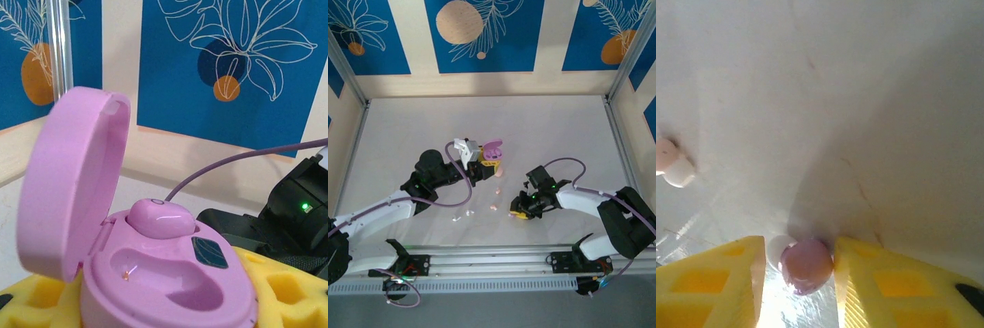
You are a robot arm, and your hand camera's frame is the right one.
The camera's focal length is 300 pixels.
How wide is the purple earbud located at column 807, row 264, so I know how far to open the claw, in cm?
1.6 centimeters
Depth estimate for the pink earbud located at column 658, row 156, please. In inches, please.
4.8 inches
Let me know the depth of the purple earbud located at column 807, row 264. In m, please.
0.087 meters
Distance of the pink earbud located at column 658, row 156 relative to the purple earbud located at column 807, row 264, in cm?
7.4 centimeters
